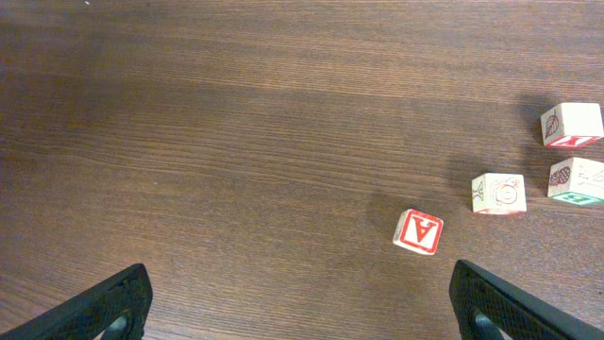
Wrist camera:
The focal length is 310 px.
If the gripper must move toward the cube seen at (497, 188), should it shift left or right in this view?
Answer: Right.
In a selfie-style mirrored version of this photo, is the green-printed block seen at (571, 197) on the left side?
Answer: Yes.
